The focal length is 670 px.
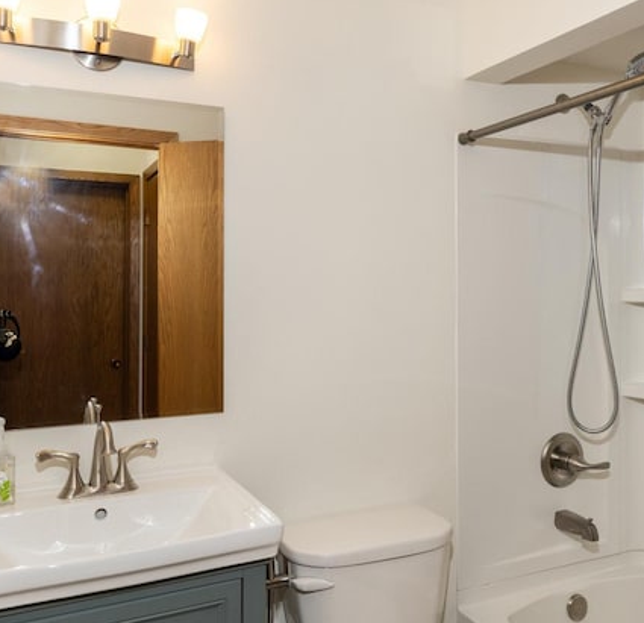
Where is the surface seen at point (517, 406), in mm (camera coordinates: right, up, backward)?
(665, -326, -2253)

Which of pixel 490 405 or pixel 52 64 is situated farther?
pixel 490 405

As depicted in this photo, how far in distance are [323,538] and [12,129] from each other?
1.29m

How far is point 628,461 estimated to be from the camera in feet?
8.07

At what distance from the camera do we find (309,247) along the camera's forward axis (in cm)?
198

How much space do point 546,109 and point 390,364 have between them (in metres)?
0.84

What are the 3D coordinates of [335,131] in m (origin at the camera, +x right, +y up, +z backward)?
(0.04, 0.53, -2.03)

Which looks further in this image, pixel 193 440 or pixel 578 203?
pixel 578 203

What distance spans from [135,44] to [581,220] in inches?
61.5

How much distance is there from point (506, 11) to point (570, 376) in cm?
118

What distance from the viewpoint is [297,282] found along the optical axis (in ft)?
6.44

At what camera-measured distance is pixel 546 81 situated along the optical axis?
236 cm

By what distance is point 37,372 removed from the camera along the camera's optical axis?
167cm

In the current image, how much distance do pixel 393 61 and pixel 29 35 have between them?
1.02 m

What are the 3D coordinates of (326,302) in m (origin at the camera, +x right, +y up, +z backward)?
(0.01, 0.02, -2.00)

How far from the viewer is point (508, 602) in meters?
2.09

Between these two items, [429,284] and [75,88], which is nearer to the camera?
[75,88]

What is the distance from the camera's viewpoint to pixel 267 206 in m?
1.93

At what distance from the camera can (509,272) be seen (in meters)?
2.26

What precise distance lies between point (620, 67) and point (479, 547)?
1.78 m

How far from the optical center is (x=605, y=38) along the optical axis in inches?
71.6
